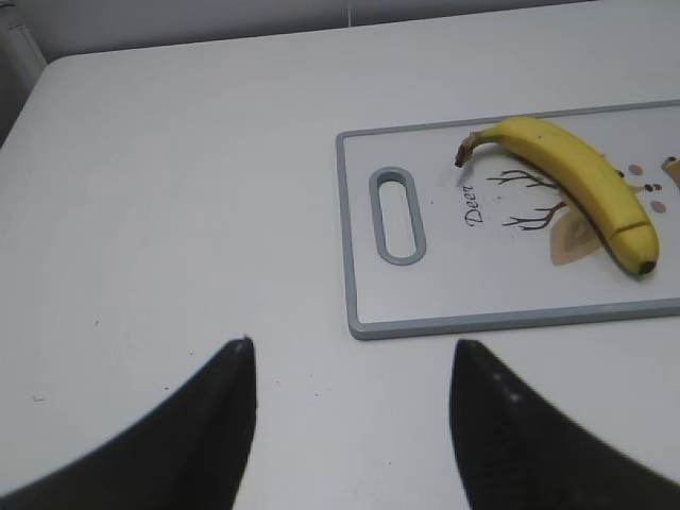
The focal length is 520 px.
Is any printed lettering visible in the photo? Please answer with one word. Yes
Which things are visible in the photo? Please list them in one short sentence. A banana, a grey-edged board with a printed picture, a white surface and two dark gripper fingers are visible.
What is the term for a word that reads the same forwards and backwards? A palindrome
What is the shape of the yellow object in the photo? Long and curved
Right or left: which way to slide the gripper toward the board located at [488, 313]? Right.
